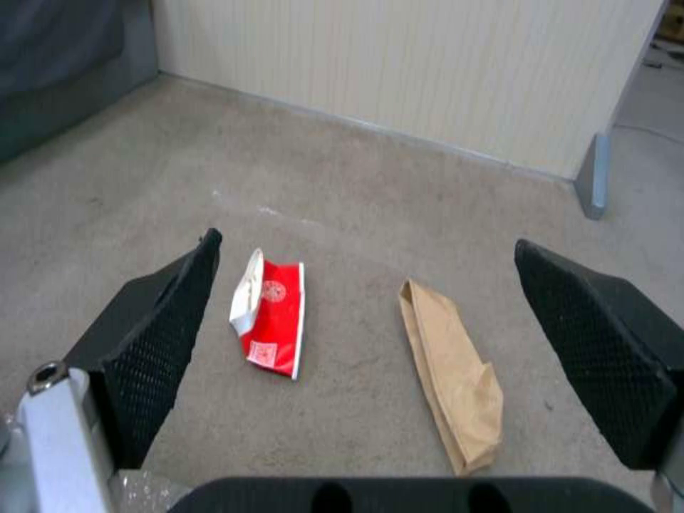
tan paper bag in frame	true
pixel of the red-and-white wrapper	column 271, row 317
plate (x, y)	not in the image
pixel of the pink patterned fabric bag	not visible
